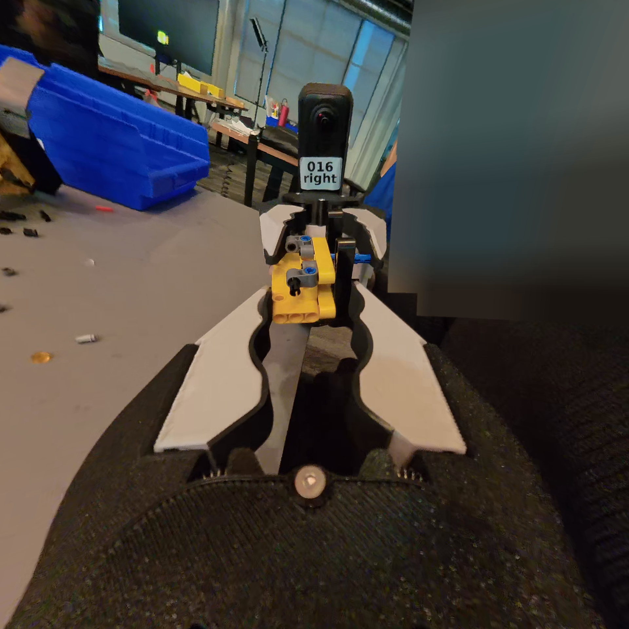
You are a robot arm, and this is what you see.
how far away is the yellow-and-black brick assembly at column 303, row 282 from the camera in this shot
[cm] Roughly 12.7 cm.
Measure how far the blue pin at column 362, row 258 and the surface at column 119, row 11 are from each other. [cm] Around 701.5 cm, point to point.
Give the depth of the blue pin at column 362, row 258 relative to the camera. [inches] Approximately 5.7 in.
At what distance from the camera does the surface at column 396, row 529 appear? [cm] The depth is 4.6 cm.
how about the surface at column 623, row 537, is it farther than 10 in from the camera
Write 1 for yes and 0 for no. 0
